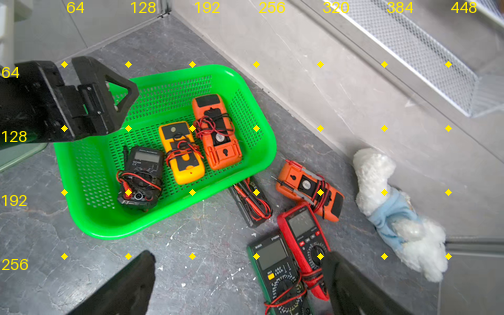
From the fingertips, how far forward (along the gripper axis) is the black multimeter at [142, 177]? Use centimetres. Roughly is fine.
22 centimeters
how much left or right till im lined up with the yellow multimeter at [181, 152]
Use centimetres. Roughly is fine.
Left: 13 centimeters
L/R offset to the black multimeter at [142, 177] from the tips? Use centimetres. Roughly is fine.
Left: 19 centimeters
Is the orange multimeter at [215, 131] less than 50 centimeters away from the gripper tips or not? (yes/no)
Yes
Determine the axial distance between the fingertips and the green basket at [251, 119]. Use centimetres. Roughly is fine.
36 centimeters
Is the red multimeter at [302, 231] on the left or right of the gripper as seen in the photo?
Right
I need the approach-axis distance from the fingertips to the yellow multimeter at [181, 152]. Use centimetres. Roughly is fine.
28 centimeters
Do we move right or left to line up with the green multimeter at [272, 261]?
Right
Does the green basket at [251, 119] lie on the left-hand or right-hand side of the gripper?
Right
